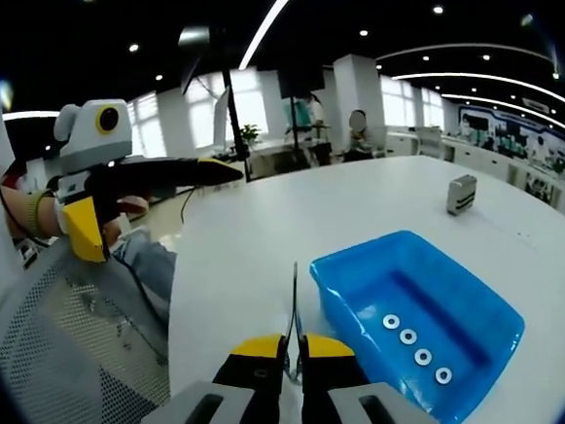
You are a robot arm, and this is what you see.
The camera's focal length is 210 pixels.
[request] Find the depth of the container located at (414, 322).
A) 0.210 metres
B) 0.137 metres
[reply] B)
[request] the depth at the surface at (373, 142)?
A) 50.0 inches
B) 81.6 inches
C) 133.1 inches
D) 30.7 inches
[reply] B)
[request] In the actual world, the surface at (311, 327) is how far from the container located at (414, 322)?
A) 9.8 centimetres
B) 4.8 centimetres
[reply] A)
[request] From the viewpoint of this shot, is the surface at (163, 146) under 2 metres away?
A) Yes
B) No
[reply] B)
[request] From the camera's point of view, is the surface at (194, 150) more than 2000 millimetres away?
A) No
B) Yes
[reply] B)
